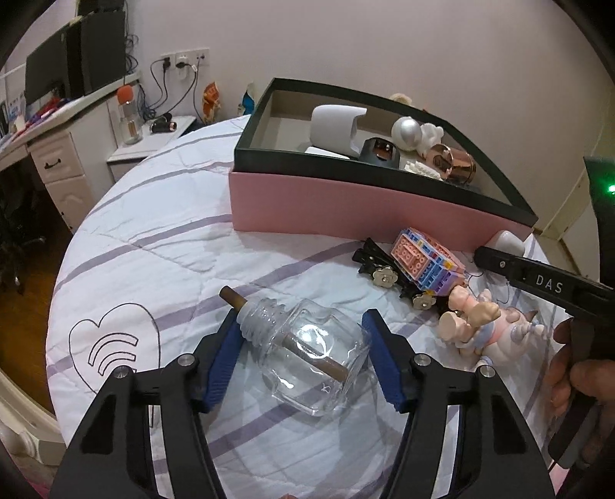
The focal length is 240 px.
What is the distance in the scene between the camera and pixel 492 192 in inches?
8.25

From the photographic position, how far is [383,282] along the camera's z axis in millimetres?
139

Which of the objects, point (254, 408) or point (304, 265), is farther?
point (304, 265)

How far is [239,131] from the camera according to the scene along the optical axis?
0.248 m

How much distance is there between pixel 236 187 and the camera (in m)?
0.127

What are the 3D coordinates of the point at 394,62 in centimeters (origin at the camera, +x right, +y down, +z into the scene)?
(42.4, -87.2, 76.1)

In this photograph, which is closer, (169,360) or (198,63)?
(169,360)

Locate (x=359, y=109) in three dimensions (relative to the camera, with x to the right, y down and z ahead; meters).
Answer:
(0.057, -0.140, 0.197)

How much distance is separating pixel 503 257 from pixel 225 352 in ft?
0.652

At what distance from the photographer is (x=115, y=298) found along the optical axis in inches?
4.09

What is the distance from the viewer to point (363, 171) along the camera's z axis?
123 millimetres

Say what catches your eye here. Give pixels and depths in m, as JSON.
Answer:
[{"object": "brown stick", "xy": [307, 357], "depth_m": 0.096}, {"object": "striped white quilt", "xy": [161, 215], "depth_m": 0.148}]

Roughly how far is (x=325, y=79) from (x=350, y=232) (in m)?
1.034

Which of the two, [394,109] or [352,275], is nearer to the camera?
[352,275]

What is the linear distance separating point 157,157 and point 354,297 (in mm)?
229

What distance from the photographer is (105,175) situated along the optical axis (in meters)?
0.675

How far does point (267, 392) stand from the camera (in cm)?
9.3

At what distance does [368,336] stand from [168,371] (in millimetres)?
87
